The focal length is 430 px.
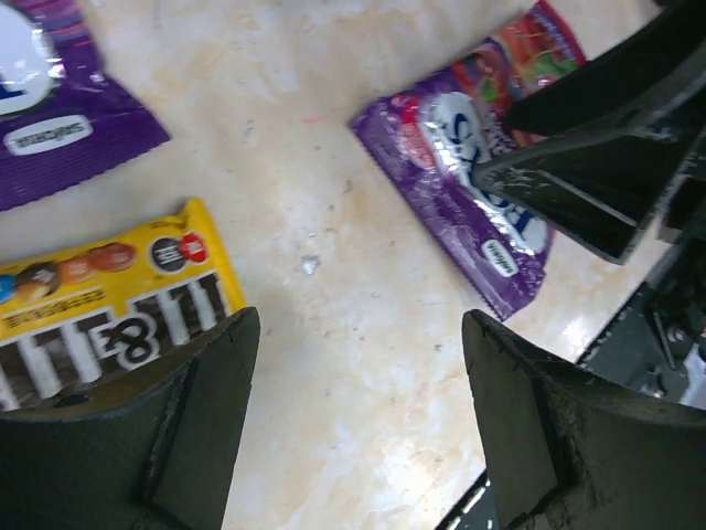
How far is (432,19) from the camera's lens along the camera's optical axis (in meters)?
0.24

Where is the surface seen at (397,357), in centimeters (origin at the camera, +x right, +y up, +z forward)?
(2.0, -4.8, 22.5)

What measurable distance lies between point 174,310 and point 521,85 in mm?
215

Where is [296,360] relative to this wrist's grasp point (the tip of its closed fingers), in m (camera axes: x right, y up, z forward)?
(-0.029, -0.024, 0.046)

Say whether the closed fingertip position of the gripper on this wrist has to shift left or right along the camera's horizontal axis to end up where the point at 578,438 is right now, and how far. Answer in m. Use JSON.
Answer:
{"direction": "right", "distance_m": 0.035}

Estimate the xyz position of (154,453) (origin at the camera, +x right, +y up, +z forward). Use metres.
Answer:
(-0.036, -0.033, 0.076)

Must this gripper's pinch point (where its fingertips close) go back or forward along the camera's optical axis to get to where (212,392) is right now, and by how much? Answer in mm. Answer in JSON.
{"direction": "back", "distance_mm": 45}

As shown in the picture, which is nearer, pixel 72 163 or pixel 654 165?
pixel 72 163

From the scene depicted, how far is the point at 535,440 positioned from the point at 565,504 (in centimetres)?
1.4

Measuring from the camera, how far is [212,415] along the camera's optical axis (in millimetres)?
104

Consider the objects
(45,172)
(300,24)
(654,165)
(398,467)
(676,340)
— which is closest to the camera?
(45,172)

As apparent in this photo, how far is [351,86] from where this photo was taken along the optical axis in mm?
212

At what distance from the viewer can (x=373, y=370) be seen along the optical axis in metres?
0.22

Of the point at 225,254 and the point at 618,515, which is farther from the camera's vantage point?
the point at 225,254

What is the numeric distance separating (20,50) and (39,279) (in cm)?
6.9

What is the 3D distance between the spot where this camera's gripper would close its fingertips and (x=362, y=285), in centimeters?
6.5

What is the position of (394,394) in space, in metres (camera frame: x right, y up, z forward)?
(0.019, -0.067, 0.223)

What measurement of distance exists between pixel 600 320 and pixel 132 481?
1.101 ft

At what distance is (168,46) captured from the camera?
0.17 metres

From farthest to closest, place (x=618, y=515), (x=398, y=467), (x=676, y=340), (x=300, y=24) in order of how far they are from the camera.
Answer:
(x=676, y=340) → (x=398, y=467) → (x=300, y=24) → (x=618, y=515)

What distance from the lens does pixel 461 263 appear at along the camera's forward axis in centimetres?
23.3

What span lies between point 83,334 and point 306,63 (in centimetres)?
14.7

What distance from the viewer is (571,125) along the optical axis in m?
0.23

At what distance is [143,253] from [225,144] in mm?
61

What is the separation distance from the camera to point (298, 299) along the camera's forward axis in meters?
0.20

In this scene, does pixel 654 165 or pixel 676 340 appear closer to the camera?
pixel 654 165

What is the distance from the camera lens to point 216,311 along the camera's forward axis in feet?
0.52
